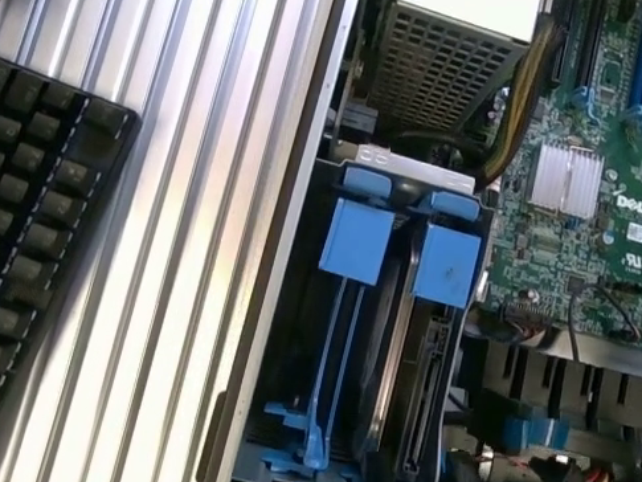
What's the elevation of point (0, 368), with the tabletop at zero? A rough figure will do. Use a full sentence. Measured up from the tabletop, point (0, 368) is at 3 centimetres.
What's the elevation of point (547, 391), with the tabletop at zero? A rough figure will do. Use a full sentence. Relative to the tabletop, the height of point (547, 391) is 10 centimetres.
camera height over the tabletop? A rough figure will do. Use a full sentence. The camera is 34 centimetres above the tabletop.
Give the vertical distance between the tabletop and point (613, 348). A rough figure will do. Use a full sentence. Measured up from the tabletop, point (613, 348) is at 2 centimetres.
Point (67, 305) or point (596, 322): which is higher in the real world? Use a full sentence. The one that's higher is point (596, 322).
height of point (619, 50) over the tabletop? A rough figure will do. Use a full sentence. Measured up from the tabletop, point (619, 50) is at 3 centimetres.
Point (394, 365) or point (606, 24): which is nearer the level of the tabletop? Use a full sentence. The one that's lower is point (606, 24).
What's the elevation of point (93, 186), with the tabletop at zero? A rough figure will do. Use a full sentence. Point (93, 186) is 3 centimetres above the tabletop.
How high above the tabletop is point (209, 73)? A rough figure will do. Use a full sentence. Measured up from the tabletop, point (209, 73) is at 0 centimetres.
